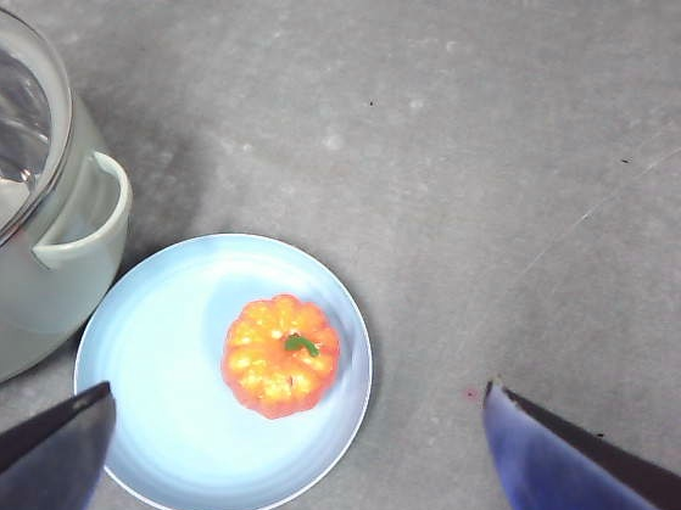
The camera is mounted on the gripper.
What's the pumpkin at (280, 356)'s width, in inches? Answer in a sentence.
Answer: The true width of the pumpkin at (280, 356) is 3.0 inches.
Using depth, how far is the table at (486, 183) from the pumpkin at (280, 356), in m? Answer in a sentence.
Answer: The table at (486, 183) and the pumpkin at (280, 356) are 0.252 metres apart.
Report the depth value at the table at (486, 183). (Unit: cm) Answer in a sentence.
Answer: From the lens, the table at (486, 183) is about 47.3 centimetres away.
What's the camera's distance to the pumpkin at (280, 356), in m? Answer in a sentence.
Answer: Along the camera's viewing axis, the pumpkin at (280, 356) is 0.348 metres out.
